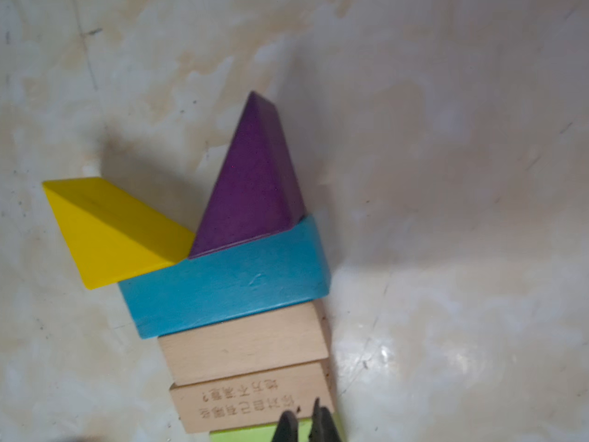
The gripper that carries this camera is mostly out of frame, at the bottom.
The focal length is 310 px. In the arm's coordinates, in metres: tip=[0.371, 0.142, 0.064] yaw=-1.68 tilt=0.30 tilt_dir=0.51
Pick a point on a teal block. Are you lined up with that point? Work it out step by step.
Teal block: pixel (269, 273)
Spot straight below the gripper: (322, 360)
Offset right in the image ≈ -0.022 m
Offset up in the image ≈ 0.034 m
Image right, in the arm's axes = (cos(yaw), sin(yaw)) = (cos(-1.68), sin(-1.68)) = (-0.109, -0.994)
Image up, in the arm's axes = (-sin(yaw), cos(yaw)) = (0.994, -0.109)
Move = offset right · image right + offset up · image up = -0.022 · (-0.109, -0.994) + 0.034 · (0.994, -0.109) = (0.036, 0.018) m
New position = tip + move = (0.371, 0.142) + (0.036, 0.018) = (0.407, 0.160) m
Length of the move = √(0.036² + 0.018²) = 0.040 m
Lined up (within 0.02 m)? 0.040 ≥ 0.02, so no
